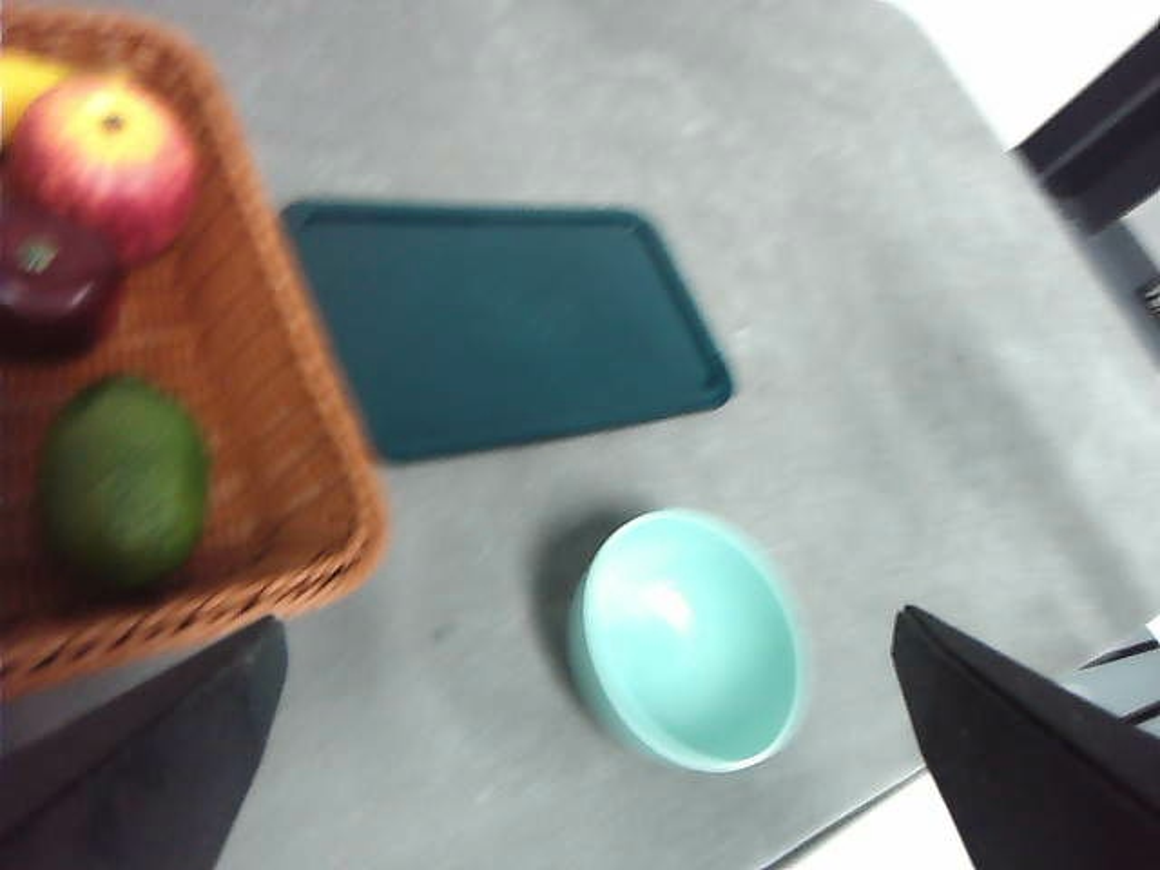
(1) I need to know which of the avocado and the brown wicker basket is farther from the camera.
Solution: brown wicker basket
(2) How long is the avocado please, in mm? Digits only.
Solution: 76
